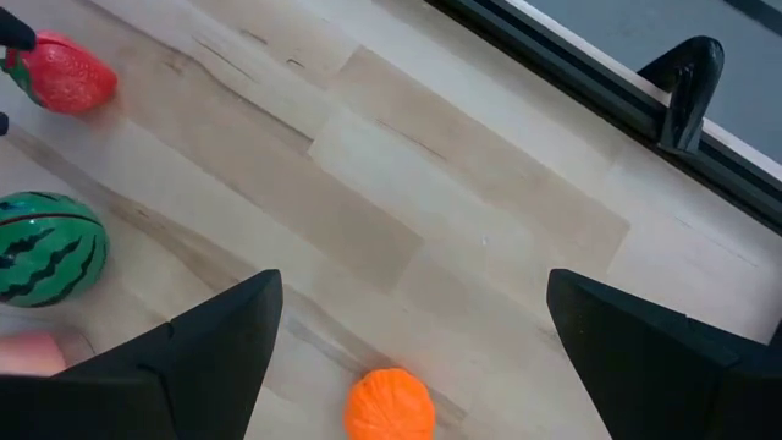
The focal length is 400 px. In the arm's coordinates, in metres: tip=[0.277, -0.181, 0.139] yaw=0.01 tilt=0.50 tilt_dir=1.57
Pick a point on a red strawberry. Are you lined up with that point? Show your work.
Red strawberry: at (67, 73)
Spot straight below the gripper: (404, 279)
Offset right in the picture ≈ -0.199 m
Offset up in the picture ≈ 0.118 m
Picture right, in the arm's axes = (cos(yaw), sin(yaw)) = (cos(0.01), sin(0.01)) = (1.000, 0.010)
Picture up, in the arm's axes = (-sin(yaw), cos(yaw)) = (-0.010, 1.000)
Move = offset right · picture right + offset up · picture up = -0.199 · (1.000, 0.010) + 0.118 · (-0.010, 1.000) = (-0.200, 0.116) m
Goal = tip + move = (0.277, -0.181) + (-0.200, 0.116) = (0.077, -0.065) m
Distance to move = √((-0.200)² + 0.116²) = 0.231 m
Lined up (within 0.02 m)? 0.231 ≥ 0.02, so no
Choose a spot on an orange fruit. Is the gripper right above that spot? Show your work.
Orange fruit: at (391, 403)
Spot straight below the gripper: (404, 279)
Offset right in the picture ≈ -0.009 m
Offset up in the picture ≈ -0.066 m
Picture right, in the arm's axes = (cos(yaw), sin(yaw)) = (cos(0.01), sin(0.01)) = (1.000, 0.010)
Picture up, in the arm's axes = (-sin(yaw), cos(yaw)) = (-0.010, 1.000)
Move = offset right · picture right + offset up · picture up = -0.009 · (1.000, 0.010) + (-0.066) · (-0.010, 1.000) = (-0.008, -0.066) m
Goal = tip + move = (0.277, -0.181) + (-0.008, -0.066) = (0.269, -0.247) m
Distance to move = √((-0.008)² + (-0.066)²) = 0.066 m
Lined up (within 0.02 m)? 0.066 ≥ 0.02, so no
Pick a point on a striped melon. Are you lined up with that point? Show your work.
Striped melon: at (45, 248)
Spot straight below the gripper: (404, 279)
Offset right in the picture ≈ -0.190 m
Offset up in the picture ≈ 0.015 m
Picture right, in the arm's axes = (cos(yaw), sin(yaw)) = (cos(0.01), sin(0.01)) = (1.000, 0.010)
Picture up, in the arm's axes = (-sin(yaw), cos(yaw)) = (-0.010, 1.000)
Move = offset right · picture right + offset up · picture up = -0.190 · (1.000, 0.010) + 0.015 · (-0.010, 1.000) = (-0.190, 0.013) m
Goal = tip + move = (0.277, -0.181) + (-0.190, 0.013) = (0.087, -0.168) m
Distance to move = √((-0.190)² + 0.013²) = 0.190 m
Lined up (within 0.02 m)? 0.190 ≥ 0.02, so no
